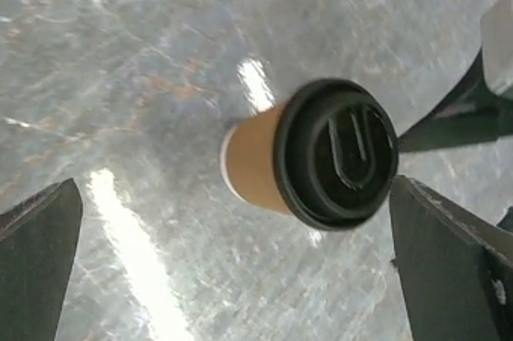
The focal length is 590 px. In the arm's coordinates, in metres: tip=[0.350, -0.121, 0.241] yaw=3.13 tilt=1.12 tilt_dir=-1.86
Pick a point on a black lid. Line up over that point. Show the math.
Black lid: at (337, 144)
Where the gripper would land: (47, 208)
Gap right in the picture ≈ 0.136 m
Gap up in the picture ≈ 0.035 m
Picture right, in the arm's axes = (cos(yaw), sin(yaw)) = (cos(3.13), sin(3.13)) = (-1.000, 0.012)
Picture up, in the arm's axes = (-sin(yaw), cos(yaw)) = (-0.012, -1.000)
Move = gap right × picture right + gap up × picture up = 0.136 × (-1.000, 0.012) + 0.035 × (-0.012, -1.000) = (-0.136, -0.033) m
Target = tip + move = (0.350, -0.121) + (-0.136, -0.033) = (0.214, -0.154) m
Length of the move = √((-0.136)² + (-0.033)²) = 0.140 m
Already lined up (within 0.02 m)? 0.140 ≥ 0.02, so no
